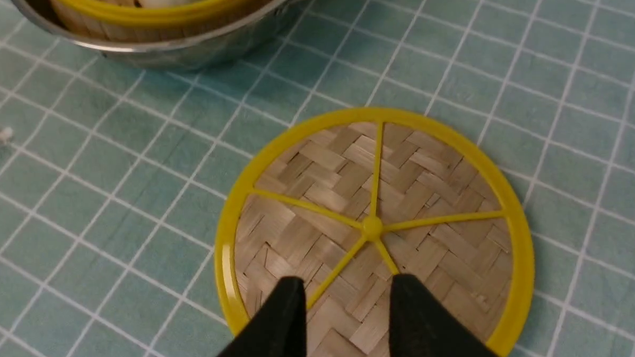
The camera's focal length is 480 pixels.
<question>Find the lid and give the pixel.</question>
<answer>(320,188)</answer>
